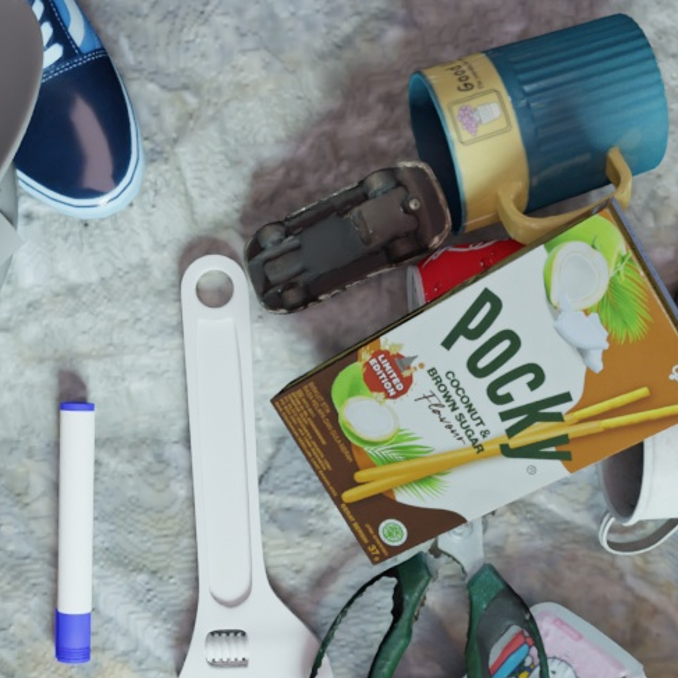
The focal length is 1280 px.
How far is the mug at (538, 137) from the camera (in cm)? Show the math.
Edges: (420, 158), (662, 80)
Actual size across the view ≈ 12.5 cm
Apparent size = sqrt((662 - 420)^2 + (158 - 80)^2) = 254 px
Depth = focal length * actual size / apparent size = 1280 * 12.5 / 254 = 63.0 cm
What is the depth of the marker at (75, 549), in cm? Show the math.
Edges: (79, 402), (72, 663)
Actual size across the view ≈ 14.3 cm
Apparent size = sqrt((79 - 72)^2 + (663 - 402)^2) = 261 px
Depth = focal length * actual size / apparent size = 1280 * 14.3 / 261 = 70.1 cm
